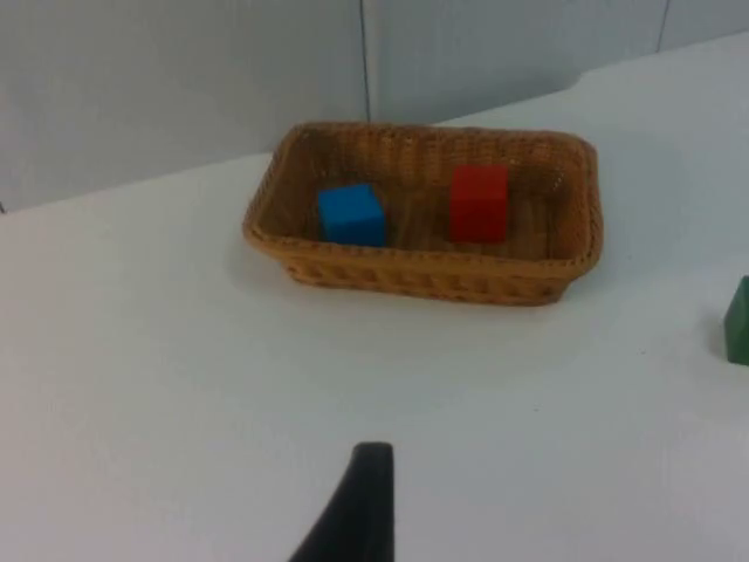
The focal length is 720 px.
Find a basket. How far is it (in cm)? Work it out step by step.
Pixel: (421, 282)
Opposite edges: (249, 204), (603, 222)
Size in the image = √((603 − 249)² + (222 − 204)²) = 354 px
Physical size ≈ 29.4 cm
Depth = focal length × physical size ÷ size in the image = 720 × 29.4 ÷ 354 = 59.8 cm
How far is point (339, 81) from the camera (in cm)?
77.5
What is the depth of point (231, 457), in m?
0.509
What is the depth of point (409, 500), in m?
0.480
